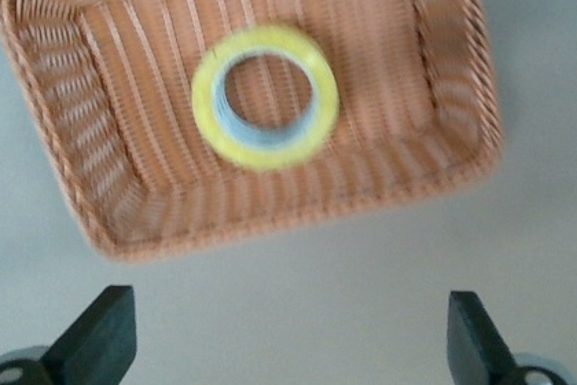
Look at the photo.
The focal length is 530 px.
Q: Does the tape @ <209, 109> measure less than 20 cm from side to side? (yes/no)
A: Yes.
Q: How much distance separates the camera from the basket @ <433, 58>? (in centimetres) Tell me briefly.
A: About 44.9 cm from the camera.
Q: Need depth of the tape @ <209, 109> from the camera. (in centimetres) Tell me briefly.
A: About 41.3 cm from the camera.
